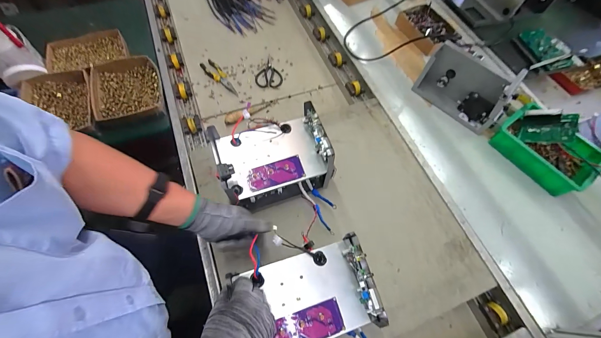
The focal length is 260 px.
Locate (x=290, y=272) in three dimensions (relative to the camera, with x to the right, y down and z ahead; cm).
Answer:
(-1.8, 19.0, 47.8)

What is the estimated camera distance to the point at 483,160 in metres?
0.749

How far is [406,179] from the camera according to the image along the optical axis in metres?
0.718

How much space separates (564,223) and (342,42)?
33.44 inches

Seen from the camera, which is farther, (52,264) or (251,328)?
(251,328)

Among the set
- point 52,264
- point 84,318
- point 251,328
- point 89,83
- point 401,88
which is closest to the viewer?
point 52,264

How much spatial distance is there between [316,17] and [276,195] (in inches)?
31.20

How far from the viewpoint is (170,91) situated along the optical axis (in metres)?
0.817

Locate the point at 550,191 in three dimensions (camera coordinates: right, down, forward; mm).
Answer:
(675, 61, 707)

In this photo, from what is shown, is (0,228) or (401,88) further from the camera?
(401,88)

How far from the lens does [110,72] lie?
785mm

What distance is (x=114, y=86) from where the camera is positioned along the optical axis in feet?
2.555

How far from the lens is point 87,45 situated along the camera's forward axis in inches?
32.19

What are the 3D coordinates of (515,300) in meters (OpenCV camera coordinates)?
(0.495, 0.304, 0.604)

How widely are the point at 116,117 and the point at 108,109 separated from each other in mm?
63

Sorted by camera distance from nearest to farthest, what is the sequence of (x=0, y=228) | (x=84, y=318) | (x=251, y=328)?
(x=0, y=228) < (x=84, y=318) < (x=251, y=328)

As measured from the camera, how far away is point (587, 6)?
1.100 metres

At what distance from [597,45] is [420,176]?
3.446ft

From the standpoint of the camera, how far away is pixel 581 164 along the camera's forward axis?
0.733 meters

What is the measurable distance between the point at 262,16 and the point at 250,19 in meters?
0.049

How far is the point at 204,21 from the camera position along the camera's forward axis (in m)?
1.074

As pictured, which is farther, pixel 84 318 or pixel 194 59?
pixel 194 59

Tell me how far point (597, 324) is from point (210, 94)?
118.2 cm
